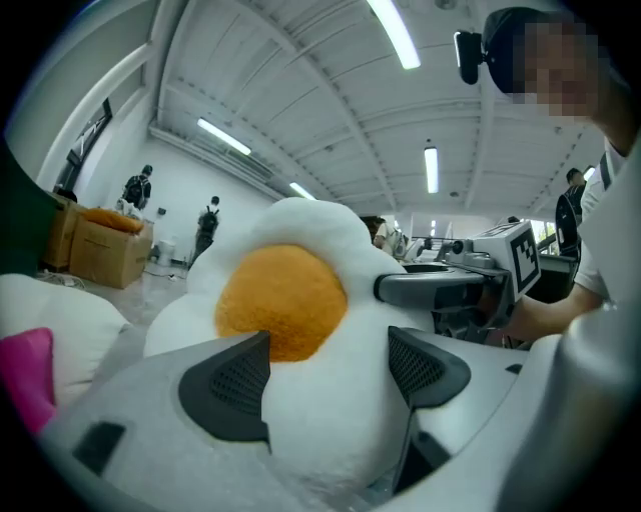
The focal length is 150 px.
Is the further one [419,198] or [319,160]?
[419,198]

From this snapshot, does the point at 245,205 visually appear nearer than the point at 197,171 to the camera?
No

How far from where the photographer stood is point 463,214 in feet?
10.036

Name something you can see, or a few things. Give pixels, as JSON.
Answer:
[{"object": "ribbed white ceiling", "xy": [301, 90]}]

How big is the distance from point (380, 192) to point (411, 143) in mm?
1455

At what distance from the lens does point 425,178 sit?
2730 millimetres

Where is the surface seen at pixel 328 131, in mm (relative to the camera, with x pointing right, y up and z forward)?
(18, 2184, 2181)

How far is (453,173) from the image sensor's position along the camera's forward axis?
2283 millimetres

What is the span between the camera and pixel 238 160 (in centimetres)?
285.4

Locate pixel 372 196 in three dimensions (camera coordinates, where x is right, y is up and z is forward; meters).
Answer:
(1.299, 1.756, 4.103)

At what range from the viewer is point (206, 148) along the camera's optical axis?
240.3 cm

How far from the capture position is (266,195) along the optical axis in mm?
4270

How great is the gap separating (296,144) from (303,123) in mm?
570

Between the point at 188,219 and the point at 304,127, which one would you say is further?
the point at 188,219

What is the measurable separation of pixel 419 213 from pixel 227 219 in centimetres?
512.4

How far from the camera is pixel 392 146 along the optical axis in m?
2.198

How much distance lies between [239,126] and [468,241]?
11.125 ft

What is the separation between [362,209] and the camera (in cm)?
463.2
